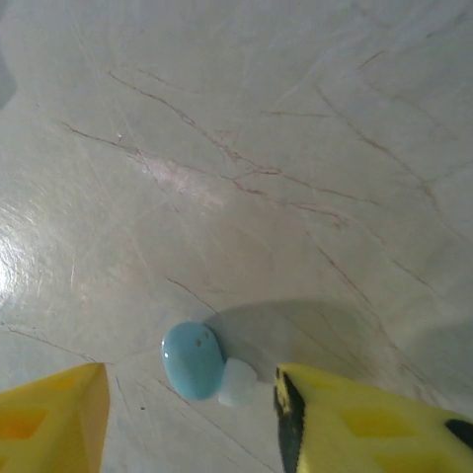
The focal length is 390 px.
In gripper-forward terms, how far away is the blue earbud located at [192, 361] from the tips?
Approx. 0.9 cm.
